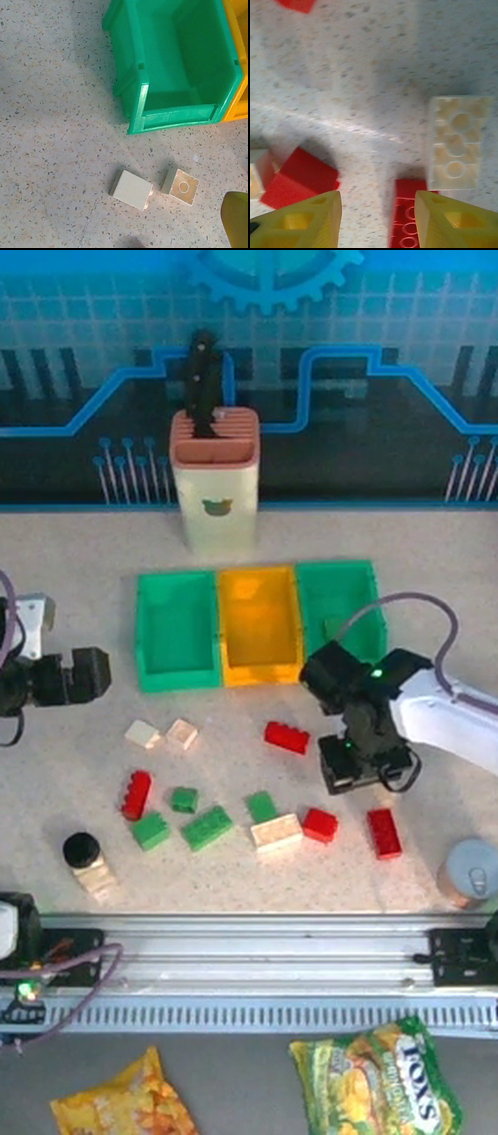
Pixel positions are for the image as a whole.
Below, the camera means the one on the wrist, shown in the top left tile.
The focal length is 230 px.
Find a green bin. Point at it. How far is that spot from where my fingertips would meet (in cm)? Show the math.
Where the fingertips would meet: pixel (106, 203), depth ≈ 9.3 cm
Green bin: pixel (180, 55), depth ≈ 32.2 cm
Ahead = object depth - fingertip depth = 32.2 - 9.3 = 22.9 cm
Right of the fingertips ≈ 10.7 cm
Down from the fingertips ≈ -12.5 cm
Distance = √(ahead² + right² + down²) = √(22.9² + 10.7² + (-12.5)²) = 28.2 cm
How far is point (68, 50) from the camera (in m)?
0.283
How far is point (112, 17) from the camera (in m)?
0.269
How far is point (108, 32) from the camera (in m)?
0.302
